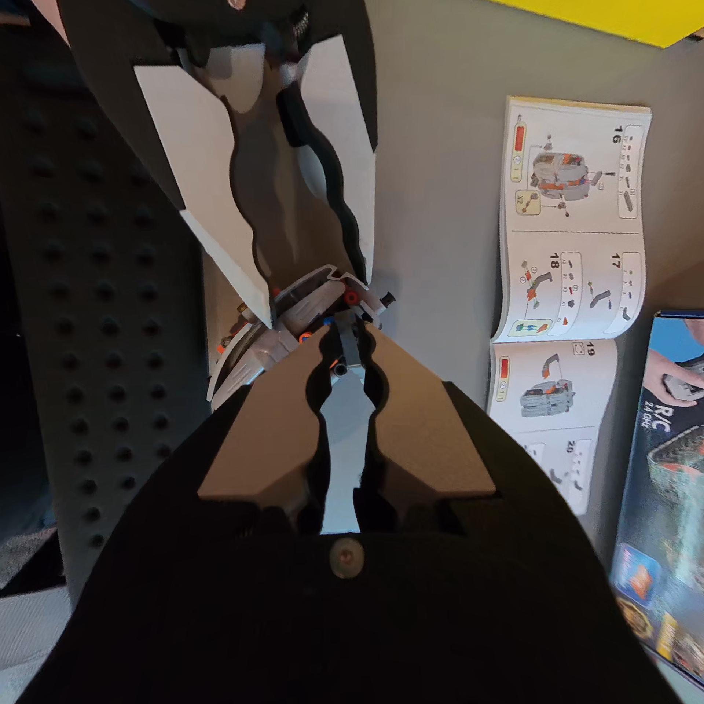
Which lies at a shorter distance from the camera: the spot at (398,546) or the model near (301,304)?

spot at (398,546)

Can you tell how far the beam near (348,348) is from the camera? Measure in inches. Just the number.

5.9

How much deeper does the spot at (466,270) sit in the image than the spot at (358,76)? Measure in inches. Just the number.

4.6

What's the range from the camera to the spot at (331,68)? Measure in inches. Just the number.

4.6

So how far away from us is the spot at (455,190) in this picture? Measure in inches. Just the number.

8.8

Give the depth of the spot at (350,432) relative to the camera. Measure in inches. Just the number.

9.7

